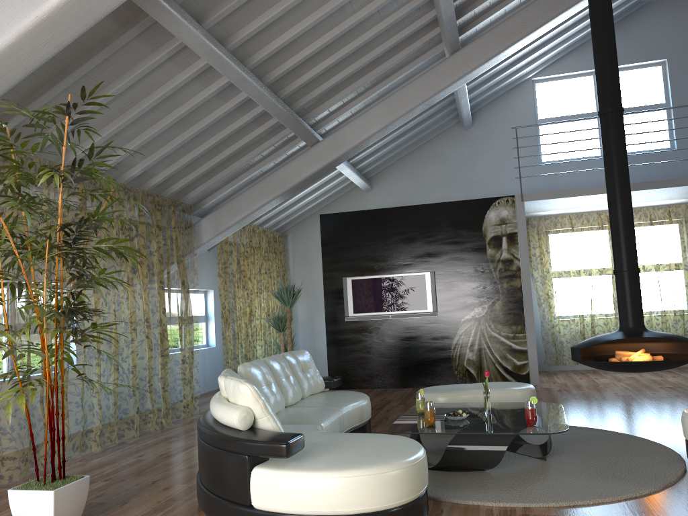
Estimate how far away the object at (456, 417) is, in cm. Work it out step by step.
Opposite edges: (444, 417), (468, 416)
Real size ≈ 17.5 cm
Size in pixels = √((468 - 444)² + (417 - 416)²) = 24 px
Focal length ≈ 600 px
Depth = focal length · real size / size in pixels = 600 · 17.5 / 24 = 437.5 cm
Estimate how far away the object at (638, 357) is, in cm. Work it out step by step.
Opposite edges: (620, 359), (652, 359)
Real size ≈ 32.3 cm
Size in pixels = 652 - 620 = 32 px
Depth = focal length · real size / size in pixels = 600 · 32.3 / 32 = 605.6 cm
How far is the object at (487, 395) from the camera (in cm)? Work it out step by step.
Opposite edges: (486, 370), (487, 415)
Real size ≈ 33.8 cm
Size in pixels = √((487 - 486)² + (415 - 370)²) = 45 px
Depth = focal length · real size / size in pixels = 600 · 33.8 / 45 = 450.7 cm
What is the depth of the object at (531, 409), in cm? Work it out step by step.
Opposite edges: (531, 396), (530, 426)
Real size ≈ 20.1 cm
Size in pixels = √((531 - 530)² + (426 - 396)²) = 30 px
Depth = focal length · real size / size in pixels = 600 · 20.1 / 30 = 402.0 cm
